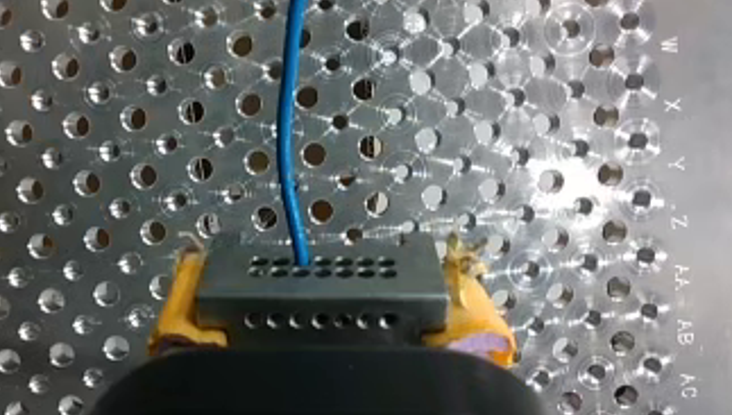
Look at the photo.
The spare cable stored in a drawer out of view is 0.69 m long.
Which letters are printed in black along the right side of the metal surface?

The letters along the right side are white, not black.

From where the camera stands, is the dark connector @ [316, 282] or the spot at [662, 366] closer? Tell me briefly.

Closer: the dark connector @ [316, 282]

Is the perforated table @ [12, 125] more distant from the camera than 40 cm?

No

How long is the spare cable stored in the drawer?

0.69 m

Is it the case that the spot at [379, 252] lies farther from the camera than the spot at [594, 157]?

No

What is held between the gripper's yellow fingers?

a grey box-shaped block with rows of holes

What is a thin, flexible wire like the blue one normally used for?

carrying electricity or signals

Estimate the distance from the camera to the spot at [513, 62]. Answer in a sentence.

It's roughly 23.8 cm from the lens.

